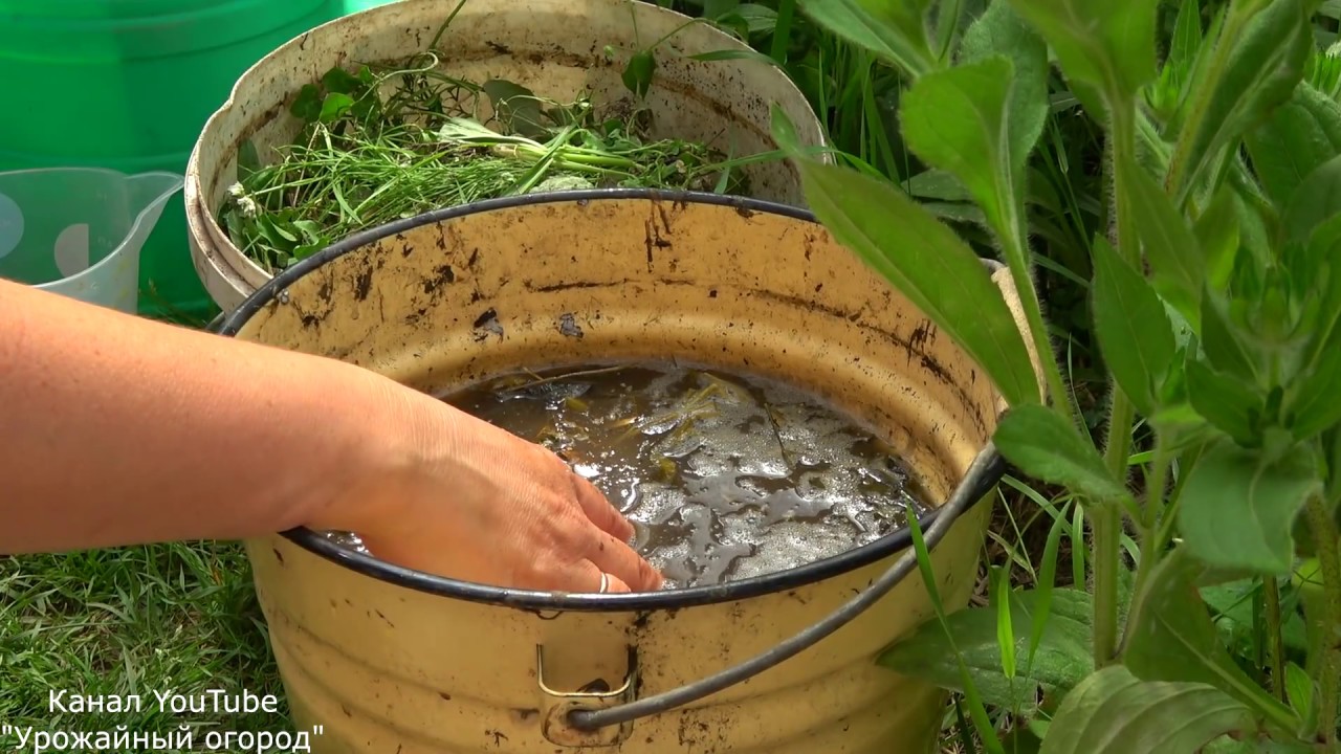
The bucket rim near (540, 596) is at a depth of 705 millimetres.
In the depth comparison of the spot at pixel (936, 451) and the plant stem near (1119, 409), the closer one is the plant stem near (1119, 409).
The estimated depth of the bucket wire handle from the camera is 713 millimetres.
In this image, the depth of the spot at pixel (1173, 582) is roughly 696 millimetres.
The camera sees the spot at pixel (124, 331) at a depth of 712 millimetres.
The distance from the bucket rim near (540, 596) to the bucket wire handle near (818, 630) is 95 millimetres.
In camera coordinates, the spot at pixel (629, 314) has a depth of 1034 millimetres.
